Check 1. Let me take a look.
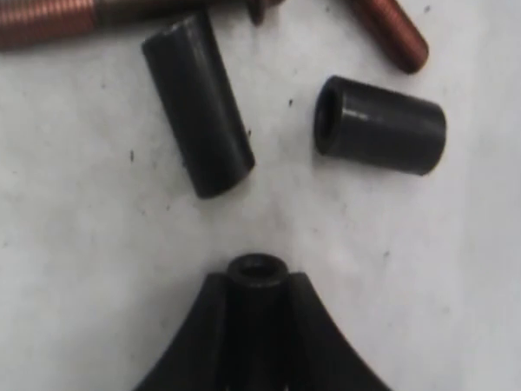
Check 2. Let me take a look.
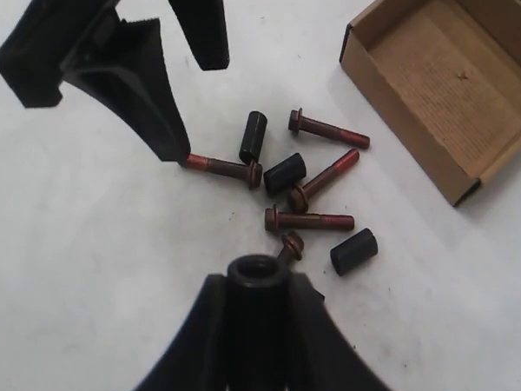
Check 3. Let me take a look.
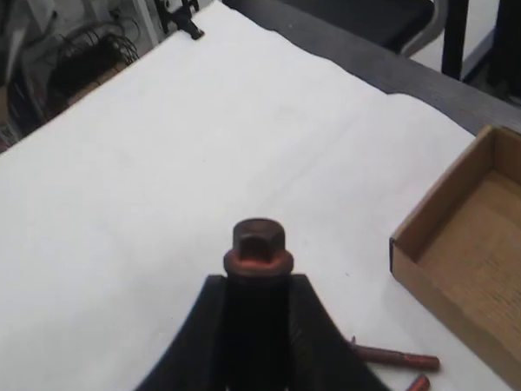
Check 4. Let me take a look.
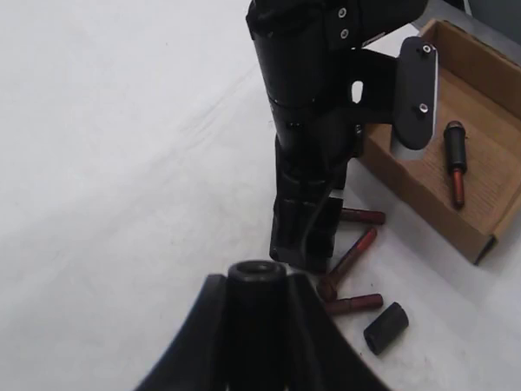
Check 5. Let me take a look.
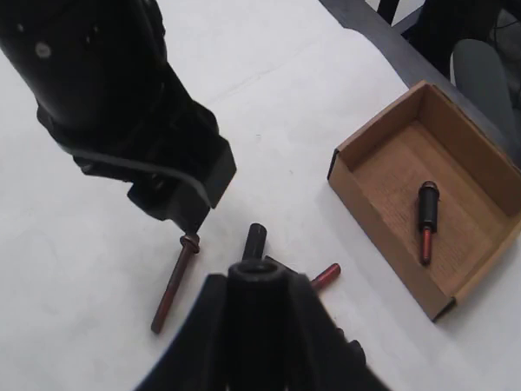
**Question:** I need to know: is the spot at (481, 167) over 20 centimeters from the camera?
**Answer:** Yes.

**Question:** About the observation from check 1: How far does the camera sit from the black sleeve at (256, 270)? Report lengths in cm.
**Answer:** Somewhere near 11.2 centimeters.

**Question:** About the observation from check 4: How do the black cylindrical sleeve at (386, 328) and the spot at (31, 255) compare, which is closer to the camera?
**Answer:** The black cylindrical sleeve at (386, 328).

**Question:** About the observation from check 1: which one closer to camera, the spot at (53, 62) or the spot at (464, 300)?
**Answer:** Looks like the spot at (53, 62).

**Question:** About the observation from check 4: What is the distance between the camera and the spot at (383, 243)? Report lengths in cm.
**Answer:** 33.9 centimeters.

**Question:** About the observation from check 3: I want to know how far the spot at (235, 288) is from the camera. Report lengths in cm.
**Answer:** Around 10.8 centimeters.

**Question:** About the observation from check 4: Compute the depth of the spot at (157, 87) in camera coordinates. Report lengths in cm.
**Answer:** Looks like 43.5 centimeters.

